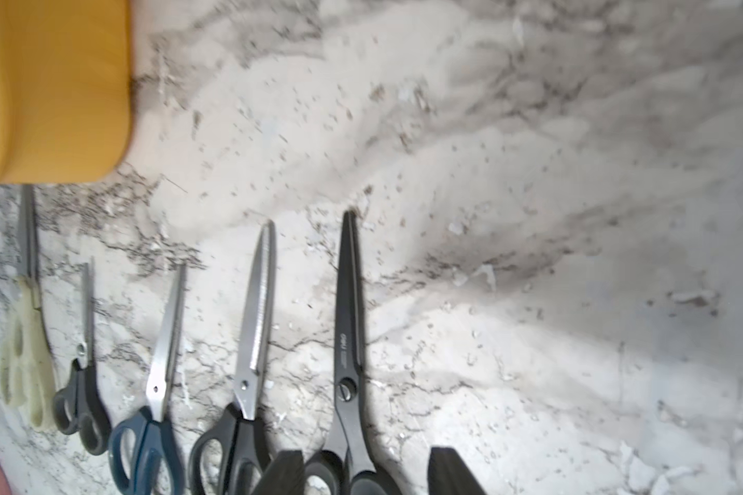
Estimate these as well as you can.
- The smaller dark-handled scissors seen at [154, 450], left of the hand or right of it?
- Left.
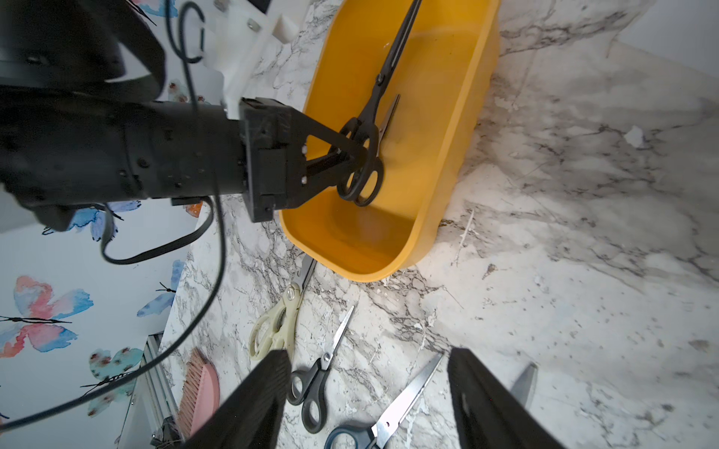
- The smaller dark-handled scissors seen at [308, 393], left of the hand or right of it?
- Left.
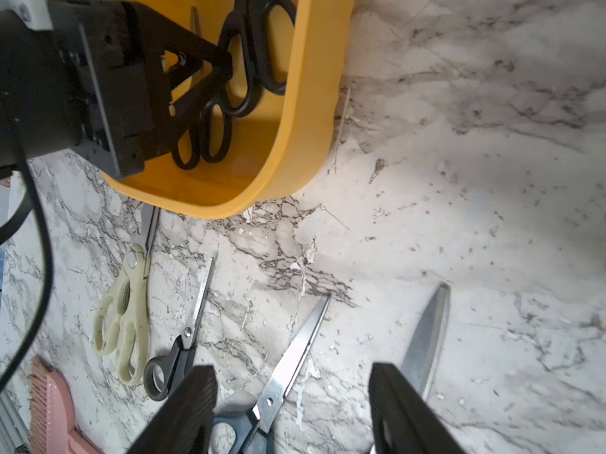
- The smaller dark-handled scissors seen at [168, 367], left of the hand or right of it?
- Left.
